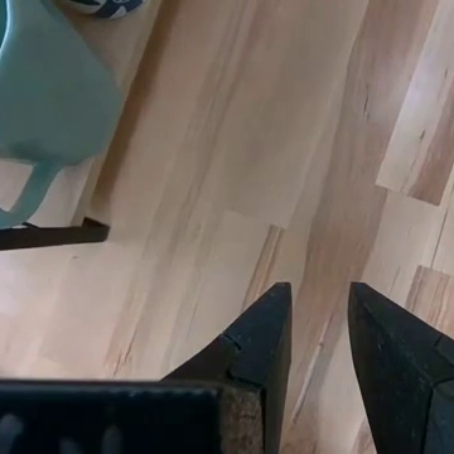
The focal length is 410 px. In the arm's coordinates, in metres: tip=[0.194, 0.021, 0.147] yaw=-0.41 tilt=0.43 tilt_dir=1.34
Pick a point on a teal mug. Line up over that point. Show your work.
Teal mug: at (0, 90)
Where the gripper would land: (323, 278)
Gap right in the picture: about -0.114 m
Gap up in the picture: about 0.072 m
Picture right, in the arm's axes = (cos(yaw), sin(yaw)) = (cos(-0.41), sin(-0.41)) = (0.917, -0.399)
Picture up, in the arm's axes = (-sin(yaw), cos(yaw)) = (0.399, 0.917)
Move = gap right * picture right + gap up * picture up = -0.114 * (0.917, -0.399) + 0.072 * (0.399, 0.917) = (-0.076, 0.112) m
New position = tip + move = (0.194, 0.021) + (-0.076, 0.112) = (0.118, 0.133) m
Length of the move = sqrt((-0.076)^2 + 0.112^2) = 0.135 m
Lined up to begin with (within 0.02 m)? 0.135 >= 0.02, so no
